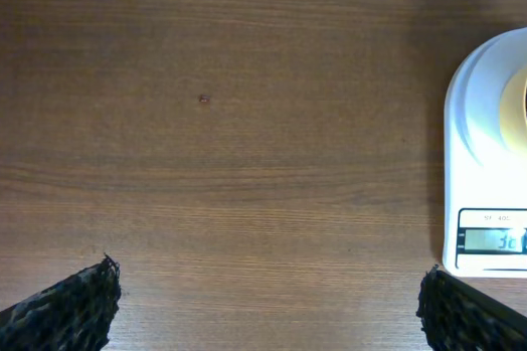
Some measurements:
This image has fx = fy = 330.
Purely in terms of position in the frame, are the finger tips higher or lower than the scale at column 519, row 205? In the frame, the finger tips appear lower than the scale at column 519, row 205.
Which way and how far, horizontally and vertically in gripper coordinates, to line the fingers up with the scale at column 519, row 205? Aligning the claw with the scale at column 519, row 205 in the gripper's frame takes 21.5 centimetres to the right and 8.1 centimetres down.
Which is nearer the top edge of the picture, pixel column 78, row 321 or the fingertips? The fingertips are closer to the top edge than pixel column 78, row 321.
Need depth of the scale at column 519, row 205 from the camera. Maybe 28.4 centimetres.
